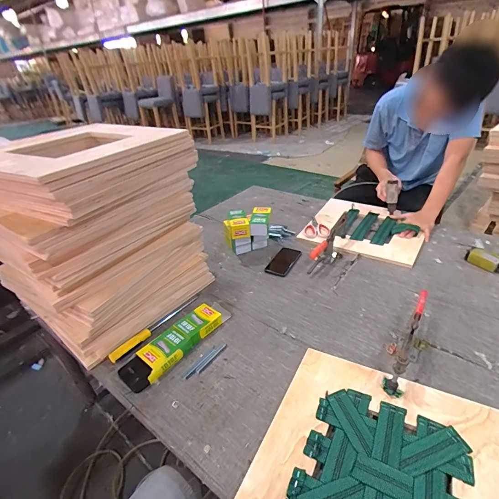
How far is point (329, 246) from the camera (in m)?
1.074
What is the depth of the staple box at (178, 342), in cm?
82.0
